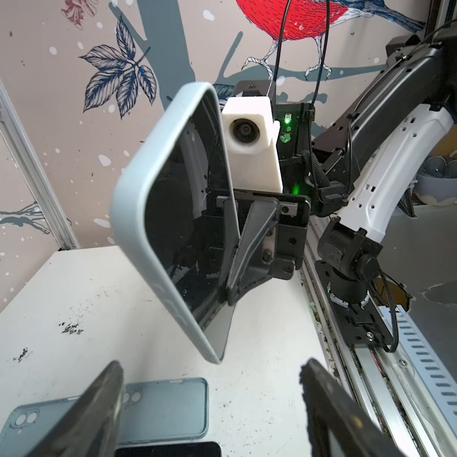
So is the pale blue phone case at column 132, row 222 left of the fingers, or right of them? Left
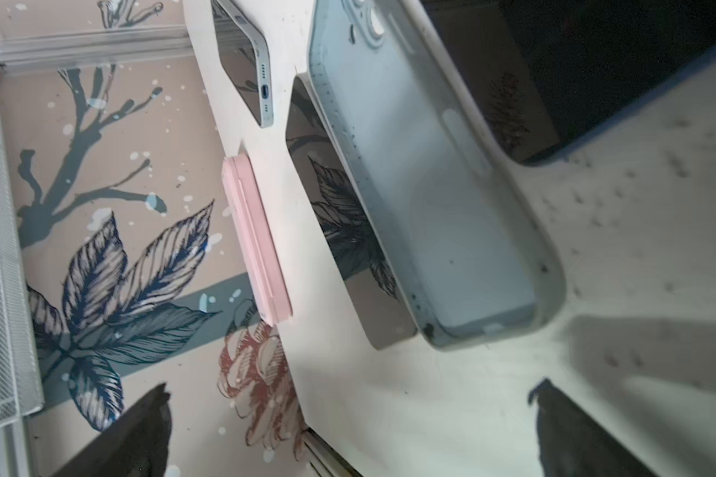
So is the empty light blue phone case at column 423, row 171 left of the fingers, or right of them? Right
